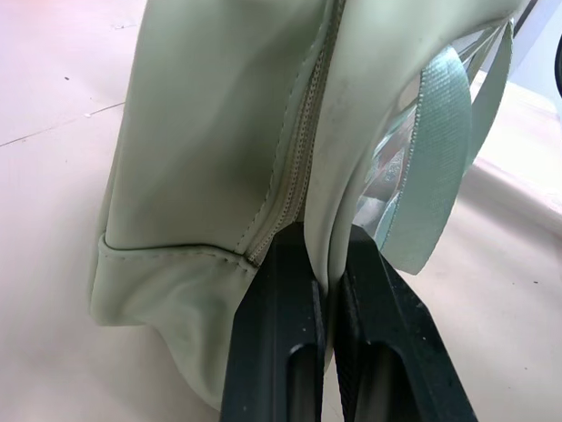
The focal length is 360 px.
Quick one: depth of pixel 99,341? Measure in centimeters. About 14.7 centimeters from the camera.
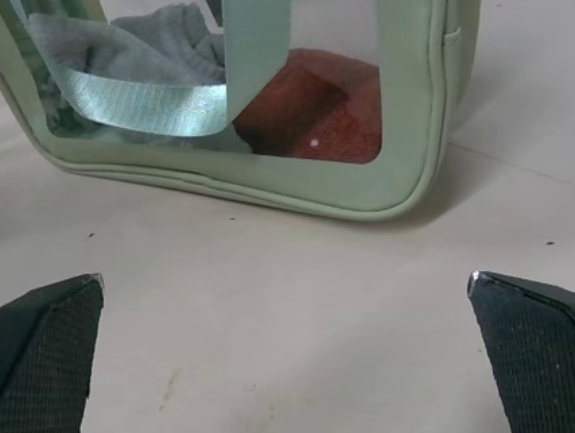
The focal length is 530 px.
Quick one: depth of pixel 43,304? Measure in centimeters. About 7.5 centimeters from the camera.
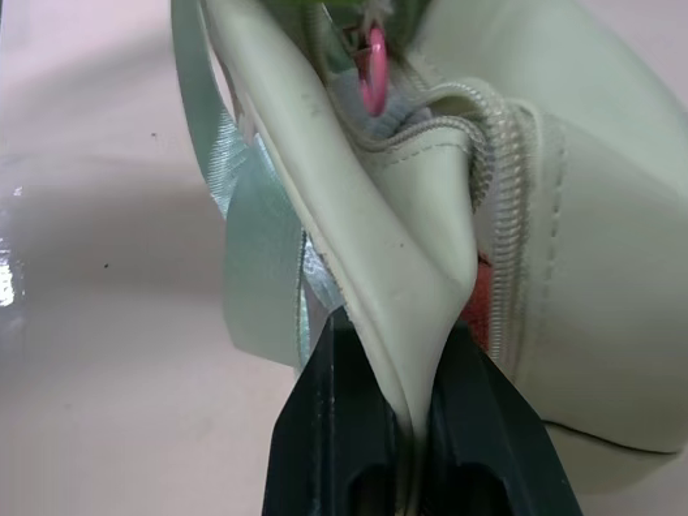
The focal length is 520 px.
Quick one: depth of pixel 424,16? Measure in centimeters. About 11.1 centimeters from the camera.
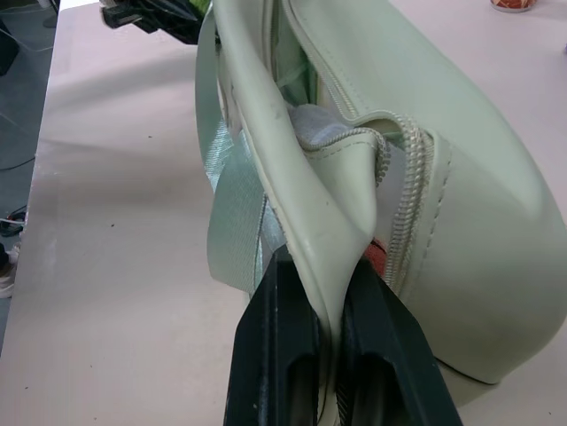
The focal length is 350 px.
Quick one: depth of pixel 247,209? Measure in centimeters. About 12.4 centimeters from the camera.
